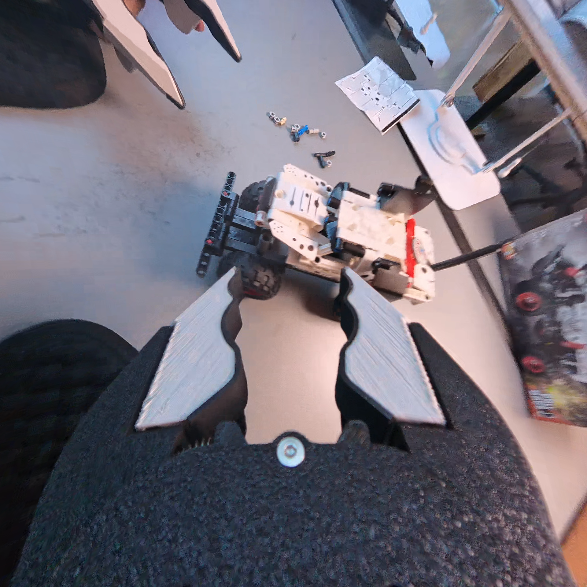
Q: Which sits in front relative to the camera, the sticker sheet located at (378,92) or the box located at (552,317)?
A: the box
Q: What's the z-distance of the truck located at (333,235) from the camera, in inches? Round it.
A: 7 in
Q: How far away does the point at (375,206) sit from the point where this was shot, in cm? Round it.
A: 19 cm
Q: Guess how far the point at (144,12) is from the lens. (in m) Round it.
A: 0.29 m
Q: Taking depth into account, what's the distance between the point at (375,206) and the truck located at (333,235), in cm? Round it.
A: 5 cm
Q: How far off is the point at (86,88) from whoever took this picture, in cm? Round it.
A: 23 cm
